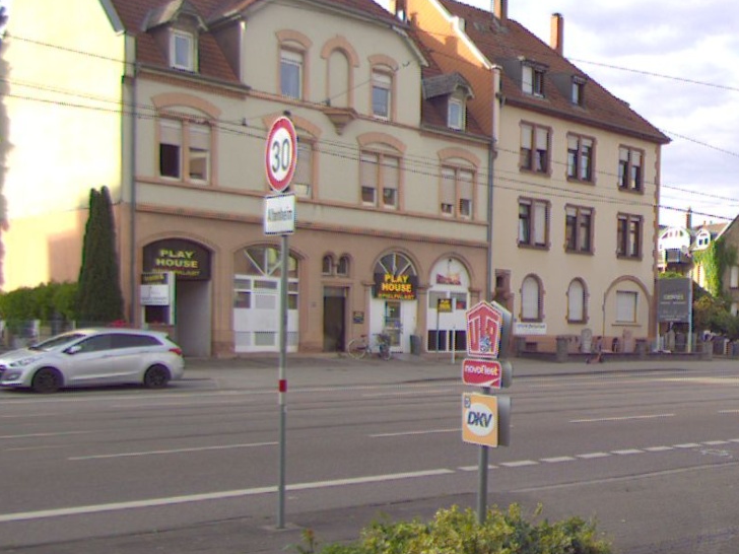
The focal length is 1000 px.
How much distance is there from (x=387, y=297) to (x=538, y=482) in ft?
102

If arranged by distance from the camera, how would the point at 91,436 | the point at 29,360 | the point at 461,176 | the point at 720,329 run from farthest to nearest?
the point at 720,329 > the point at 461,176 > the point at 29,360 > the point at 91,436

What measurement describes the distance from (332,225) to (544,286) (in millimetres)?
11935

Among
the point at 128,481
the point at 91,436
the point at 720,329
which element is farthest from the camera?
the point at 720,329

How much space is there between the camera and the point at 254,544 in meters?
7.85

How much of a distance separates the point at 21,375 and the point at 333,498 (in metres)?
18.1

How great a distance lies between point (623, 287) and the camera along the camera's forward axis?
5105cm

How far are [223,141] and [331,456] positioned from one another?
26.0 m

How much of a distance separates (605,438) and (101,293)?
23.2m

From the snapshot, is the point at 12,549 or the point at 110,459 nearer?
the point at 12,549

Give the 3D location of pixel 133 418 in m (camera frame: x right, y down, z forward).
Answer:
(-3.62, 2.21, 17.15)

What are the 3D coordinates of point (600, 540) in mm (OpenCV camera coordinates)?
(1831, 2031, 7777)

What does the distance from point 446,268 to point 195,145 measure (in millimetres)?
10988

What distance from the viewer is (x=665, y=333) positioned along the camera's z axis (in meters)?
57.9

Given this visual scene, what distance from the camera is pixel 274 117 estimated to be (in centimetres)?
889

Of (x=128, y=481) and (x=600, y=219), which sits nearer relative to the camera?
(x=128, y=481)

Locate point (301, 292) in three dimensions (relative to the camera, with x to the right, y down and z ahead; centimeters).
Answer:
(-236, 62, 3963)

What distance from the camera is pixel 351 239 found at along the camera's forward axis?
40898 millimetres

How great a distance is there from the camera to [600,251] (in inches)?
1953

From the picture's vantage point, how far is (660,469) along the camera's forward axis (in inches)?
475

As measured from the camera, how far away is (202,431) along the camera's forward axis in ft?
50.9

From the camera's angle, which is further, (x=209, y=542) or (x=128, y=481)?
(x=128, y=481)

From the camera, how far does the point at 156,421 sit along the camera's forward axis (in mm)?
16670
